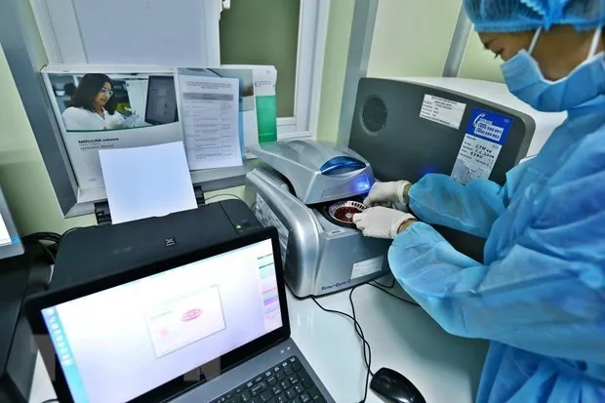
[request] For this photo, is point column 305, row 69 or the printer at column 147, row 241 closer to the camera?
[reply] Looking at point column 305, row 69 and the printer at column 147, row 241, the camera sits closer to the printer at column 147, row 241.
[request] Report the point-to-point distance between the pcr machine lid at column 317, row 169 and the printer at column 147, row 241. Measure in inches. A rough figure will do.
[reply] From the pcr machine lid at column 317, row 169 to the printer at column 147, row 241 it is 14 inches.
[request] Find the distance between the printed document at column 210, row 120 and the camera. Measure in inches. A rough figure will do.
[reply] The camera's distance to the printed document at column 210, row 120 comes out to 36 inches.
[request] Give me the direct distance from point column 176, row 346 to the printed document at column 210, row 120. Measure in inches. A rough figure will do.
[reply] Point column 176, row 346 and the printed document at column 210, row 120 are 20 inches apart.
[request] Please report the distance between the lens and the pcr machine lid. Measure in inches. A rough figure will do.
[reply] From the look of it, the pcr machine lid is 32 inches from the camera.
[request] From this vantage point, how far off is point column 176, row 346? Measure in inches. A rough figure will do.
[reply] Seen from the camera, point column 176, row 346 lies at a depth of 24 inches.
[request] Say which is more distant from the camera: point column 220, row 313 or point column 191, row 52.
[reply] As for point column 220, row 313 and point column 191, row 52, the farther away is point column 191, row 52.
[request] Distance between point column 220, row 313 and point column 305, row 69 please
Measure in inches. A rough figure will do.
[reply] The estimated distance from point column 305, row 69 to point column 220, row 313 is 29 inches.
